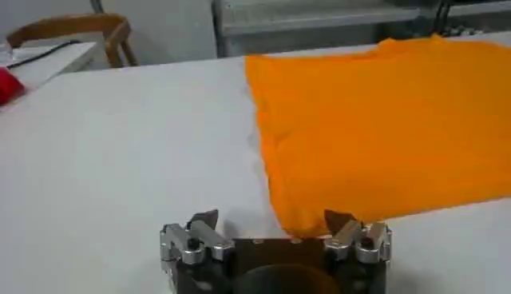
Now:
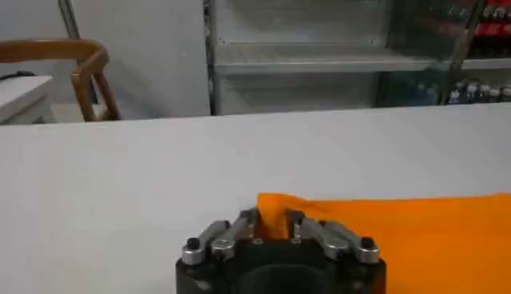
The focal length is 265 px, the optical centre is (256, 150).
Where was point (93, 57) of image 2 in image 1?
[118, 28]
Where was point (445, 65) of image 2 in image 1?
[433, 12]
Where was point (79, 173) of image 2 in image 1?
[132, 92]
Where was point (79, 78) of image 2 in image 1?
[110, 46]
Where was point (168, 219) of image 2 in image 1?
[184, 107]
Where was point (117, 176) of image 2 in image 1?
[154, 92]
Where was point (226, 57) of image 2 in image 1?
[231, 20]
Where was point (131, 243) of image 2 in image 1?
[165, 116]
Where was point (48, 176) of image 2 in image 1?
[114, 94]
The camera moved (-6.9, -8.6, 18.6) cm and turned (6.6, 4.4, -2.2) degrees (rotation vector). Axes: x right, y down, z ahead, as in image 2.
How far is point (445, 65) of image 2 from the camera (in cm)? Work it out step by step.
Match in image 1: (433, 12)
Lens distortion: small
Without the rotation = (433, 12) rotated by (-6.6, -4.4, 2.2) degrees = (402, 60)
Parallax in x = 402 - 445 = -43 px
Pixels from centre = 402 - 256 = 146 px
Depth = (focal length * move right - pixels from centre * move ahead) / parallax = (265 * (-6.9) - 146 * 18.6) / (-43) = (-1828.5 - 2715.6) / (-43) = -4544.1 / (-43) = 105.7 cm
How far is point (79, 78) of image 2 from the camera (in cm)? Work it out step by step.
Match in image 1: (110, 46)
Lens distortion: small
Without the rotation = (110, 46) rotated by (-6.6, -4.4, 2.2) degrees = (92, 70)
Parallax in x = 92 - 79 = 13 px
Pixels from centre = 92 - 256 = -164 px
Depth = (focal length * move right - pixels from centre * move ahead) / parallax = (265 * (-6.9) - (-164) * 18.6) / 13 = (-1828.5 - (-3050.4)) / 13 = 1221.9 / 13 = 94.0 cm
